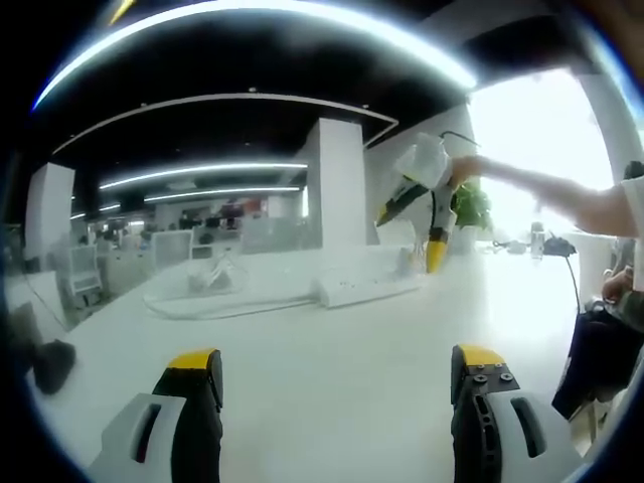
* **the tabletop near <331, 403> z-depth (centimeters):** 13
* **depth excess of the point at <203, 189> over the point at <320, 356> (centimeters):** 350
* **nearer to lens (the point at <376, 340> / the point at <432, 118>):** point at <376, 340>
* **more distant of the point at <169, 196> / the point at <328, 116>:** point at <169, 196>
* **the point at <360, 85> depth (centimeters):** 210
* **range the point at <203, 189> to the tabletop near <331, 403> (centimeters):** 462
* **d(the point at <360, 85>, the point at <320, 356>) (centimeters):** 296
